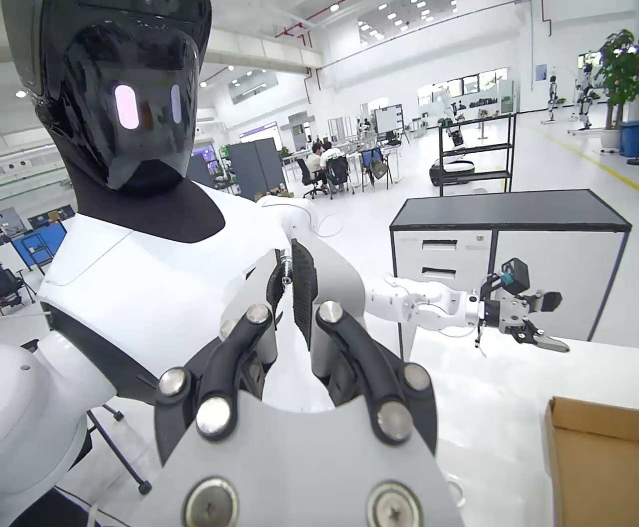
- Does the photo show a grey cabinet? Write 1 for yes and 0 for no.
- 1
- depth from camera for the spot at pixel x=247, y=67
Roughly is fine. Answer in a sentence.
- It's about 5.2 m away.
